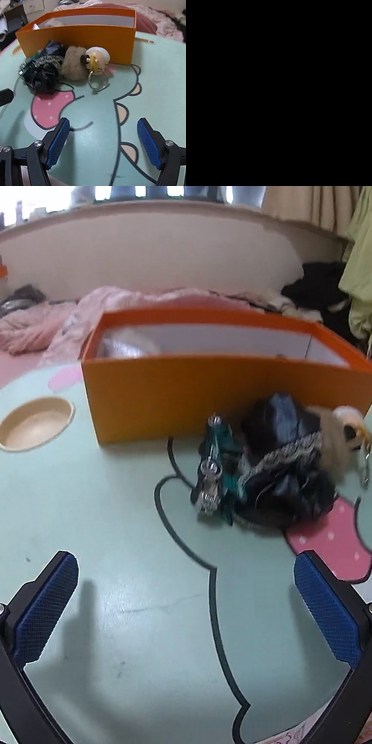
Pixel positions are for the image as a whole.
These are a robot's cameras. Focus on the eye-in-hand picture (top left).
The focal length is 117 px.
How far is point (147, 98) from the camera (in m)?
0.155
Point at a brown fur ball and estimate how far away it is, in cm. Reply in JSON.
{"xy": [73, 66], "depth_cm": 16.0}
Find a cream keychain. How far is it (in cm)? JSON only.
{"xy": [98, 55], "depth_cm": 15.5}
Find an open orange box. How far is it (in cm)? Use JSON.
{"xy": [80, 40], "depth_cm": 17.8}
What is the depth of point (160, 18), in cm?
79.6
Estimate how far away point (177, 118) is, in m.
0.130
